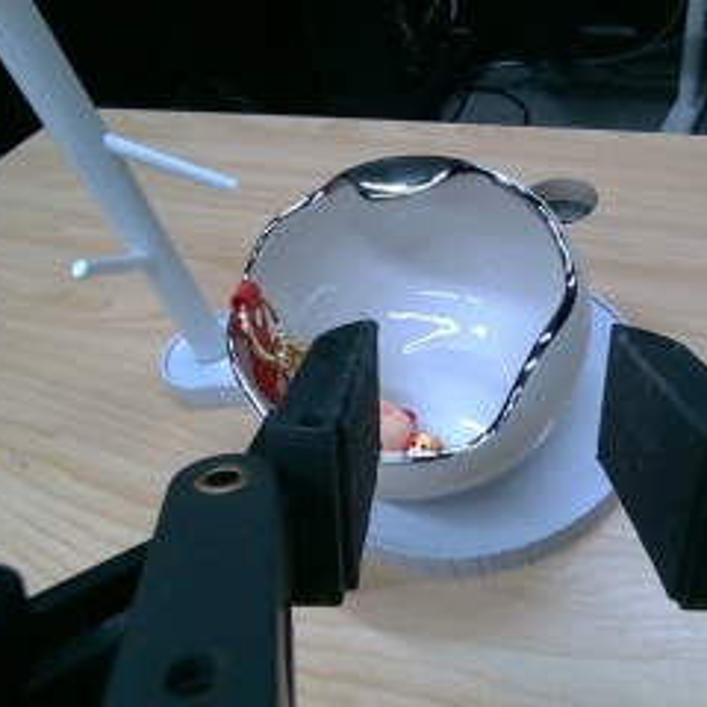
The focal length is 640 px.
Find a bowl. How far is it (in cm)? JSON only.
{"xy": [422, 245], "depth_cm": 28.4}
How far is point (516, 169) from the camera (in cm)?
43.0
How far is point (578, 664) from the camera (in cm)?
22.2
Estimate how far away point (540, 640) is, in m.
0.230
